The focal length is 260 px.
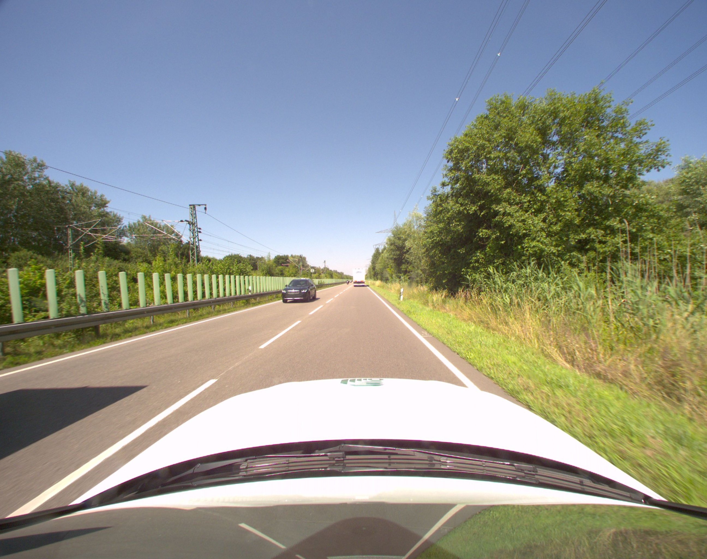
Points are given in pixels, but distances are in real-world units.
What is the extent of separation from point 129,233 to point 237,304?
62.4 metres

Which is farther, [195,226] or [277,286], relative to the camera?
[195,226]

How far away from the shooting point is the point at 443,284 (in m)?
18.6

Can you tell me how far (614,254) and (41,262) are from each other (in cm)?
1332

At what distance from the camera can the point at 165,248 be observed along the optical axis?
15.9 metres

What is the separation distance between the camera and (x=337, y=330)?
7953 millimetres

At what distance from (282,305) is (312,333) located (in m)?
9.56

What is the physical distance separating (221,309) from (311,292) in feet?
22.4

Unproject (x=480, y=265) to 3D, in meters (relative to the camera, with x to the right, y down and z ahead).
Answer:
(5.97, -0.59, 12.97)

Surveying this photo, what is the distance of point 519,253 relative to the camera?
10341 millimetres

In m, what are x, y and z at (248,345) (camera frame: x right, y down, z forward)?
(-2.63, 1.58, 6.31)

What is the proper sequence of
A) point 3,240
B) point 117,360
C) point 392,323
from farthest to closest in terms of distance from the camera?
1. point 392,323
2. point 117,360
3. point 3,240

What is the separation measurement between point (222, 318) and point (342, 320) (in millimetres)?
5426

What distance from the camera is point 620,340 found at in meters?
4.90

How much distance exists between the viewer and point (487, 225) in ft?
42.9

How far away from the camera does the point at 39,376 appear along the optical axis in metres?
3.45

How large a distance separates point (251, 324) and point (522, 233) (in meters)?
9.98

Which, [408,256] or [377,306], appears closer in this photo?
[377,306]

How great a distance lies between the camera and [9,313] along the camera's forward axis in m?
2.92

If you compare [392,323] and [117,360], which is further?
[392,323]

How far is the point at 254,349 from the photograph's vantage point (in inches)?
233

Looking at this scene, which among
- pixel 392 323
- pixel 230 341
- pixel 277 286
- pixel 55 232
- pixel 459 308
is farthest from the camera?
pixel 277 286

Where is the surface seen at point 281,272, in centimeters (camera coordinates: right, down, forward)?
(-994, -64, 3435)
